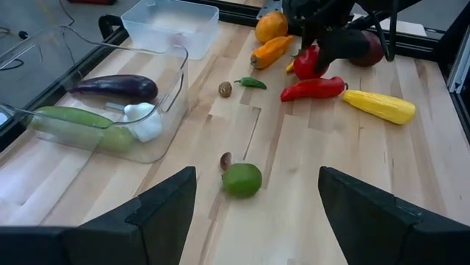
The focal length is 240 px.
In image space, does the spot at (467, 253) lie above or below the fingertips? below
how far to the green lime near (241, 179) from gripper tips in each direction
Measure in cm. left: 0.5 centimetres, down: 10.4 centimetres and forward: 17.3 centimetres
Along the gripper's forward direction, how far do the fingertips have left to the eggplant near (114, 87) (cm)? 31.6 centimetres
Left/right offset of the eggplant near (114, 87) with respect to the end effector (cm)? left: 22.4 centimetres
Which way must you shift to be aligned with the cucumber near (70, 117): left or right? left
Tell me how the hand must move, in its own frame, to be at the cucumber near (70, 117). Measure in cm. left: 26.0 centimetres, down: 4.0 centimetres and forward: 24.1 centimetres
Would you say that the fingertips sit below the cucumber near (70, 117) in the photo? yes
